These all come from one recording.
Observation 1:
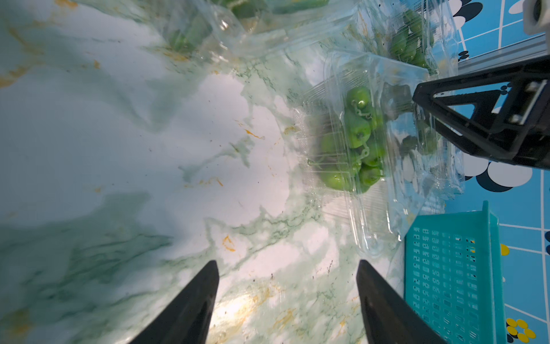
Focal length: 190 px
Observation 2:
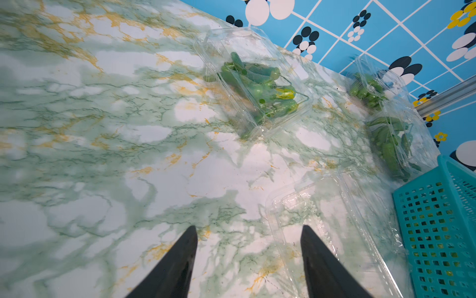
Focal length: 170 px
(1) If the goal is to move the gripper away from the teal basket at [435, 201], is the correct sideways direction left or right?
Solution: left
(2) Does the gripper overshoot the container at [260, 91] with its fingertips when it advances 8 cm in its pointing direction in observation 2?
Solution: no
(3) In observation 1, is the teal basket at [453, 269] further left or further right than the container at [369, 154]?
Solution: right
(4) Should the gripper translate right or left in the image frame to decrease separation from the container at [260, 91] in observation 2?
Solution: right
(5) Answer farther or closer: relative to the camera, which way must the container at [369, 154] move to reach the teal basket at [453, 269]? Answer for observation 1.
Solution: farther
